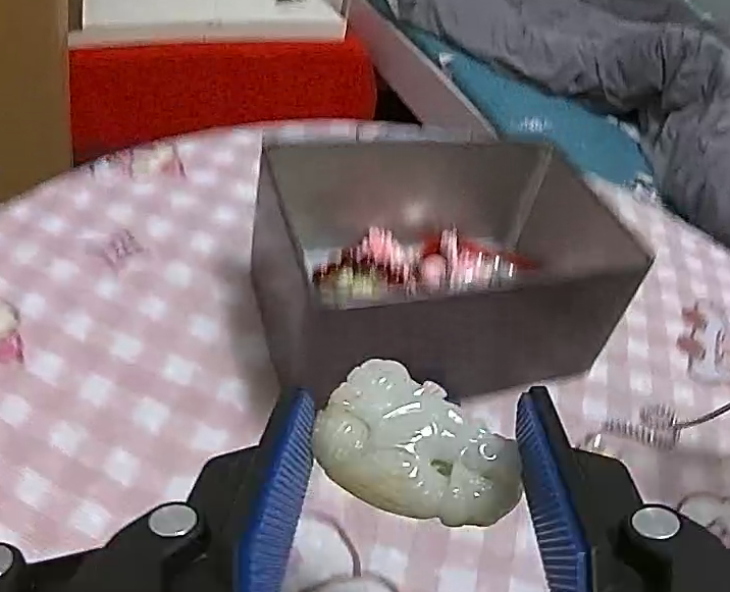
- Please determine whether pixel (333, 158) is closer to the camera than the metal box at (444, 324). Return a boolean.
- false
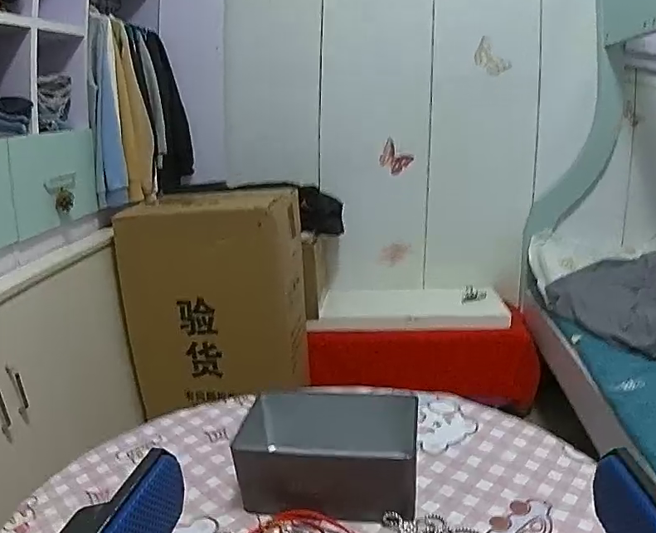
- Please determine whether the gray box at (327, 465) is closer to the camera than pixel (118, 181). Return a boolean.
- true
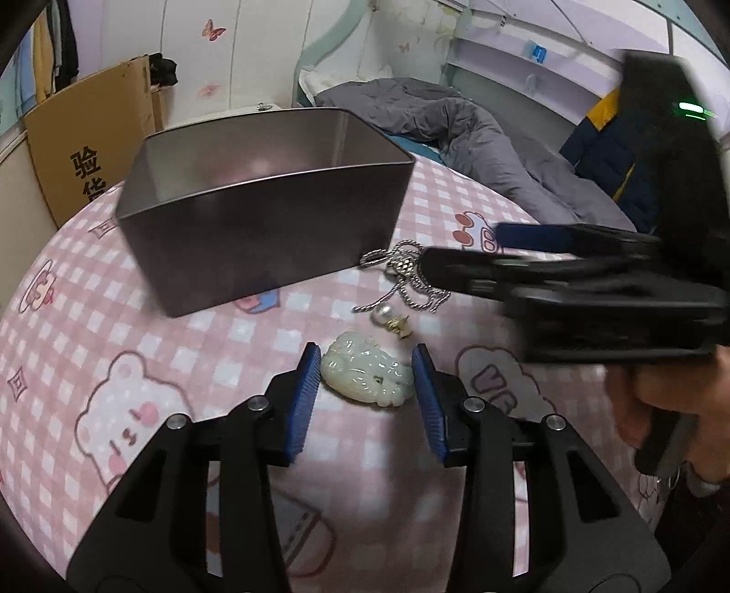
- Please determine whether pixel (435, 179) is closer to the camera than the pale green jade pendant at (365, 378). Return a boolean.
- false
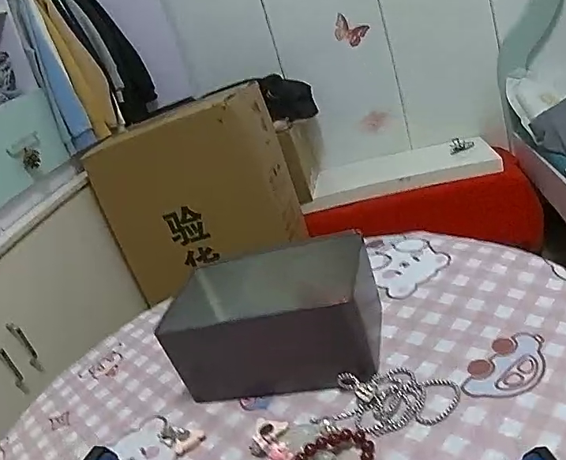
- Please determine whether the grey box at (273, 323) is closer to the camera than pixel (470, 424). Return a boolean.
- false
